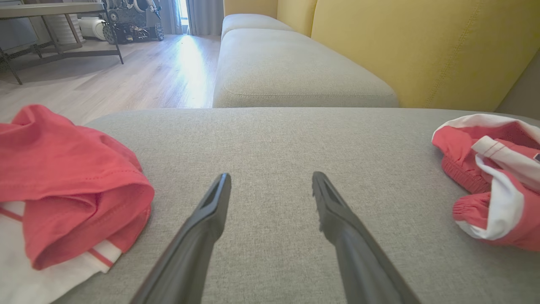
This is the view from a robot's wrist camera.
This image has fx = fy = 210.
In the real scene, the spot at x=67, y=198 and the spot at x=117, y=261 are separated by 2.3 inches, point to point.
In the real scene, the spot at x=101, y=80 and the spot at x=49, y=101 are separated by 15.3 inches, point to point.
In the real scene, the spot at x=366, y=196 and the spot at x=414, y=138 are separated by 6.6 inches, point to point.
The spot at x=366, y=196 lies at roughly 8.4 inches from the camera.
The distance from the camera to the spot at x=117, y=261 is 6.1 inches.
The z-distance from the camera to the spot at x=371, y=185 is 8.8 inches.
